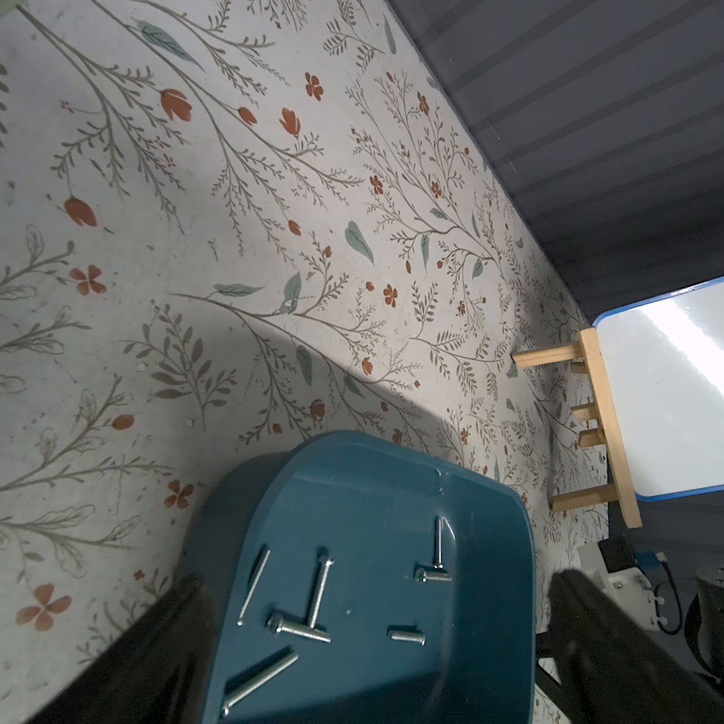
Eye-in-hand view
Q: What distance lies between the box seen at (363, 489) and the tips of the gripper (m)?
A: around 0.161 m
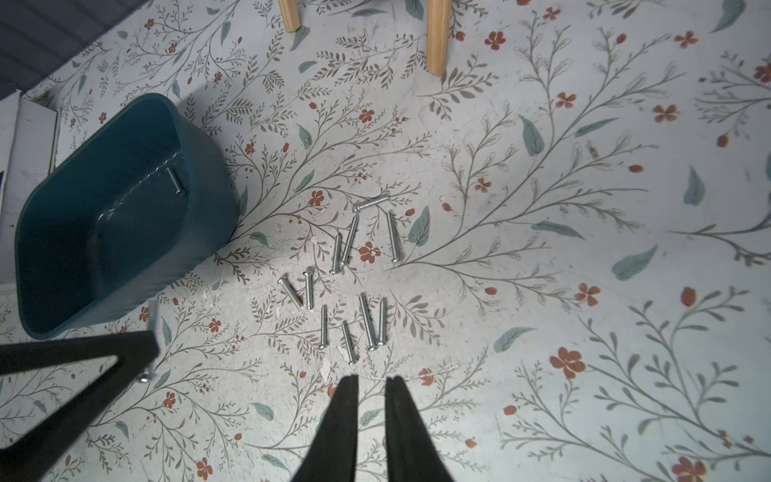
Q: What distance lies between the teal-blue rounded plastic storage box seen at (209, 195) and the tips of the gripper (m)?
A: around 0.232 m
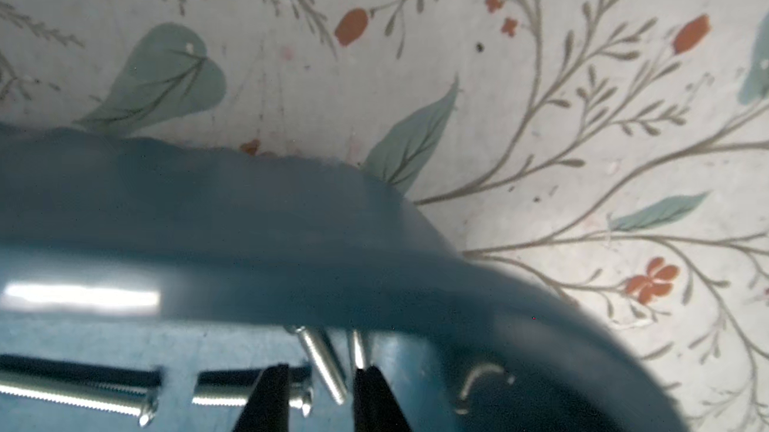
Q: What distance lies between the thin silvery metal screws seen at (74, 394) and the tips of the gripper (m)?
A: around 0.072 m
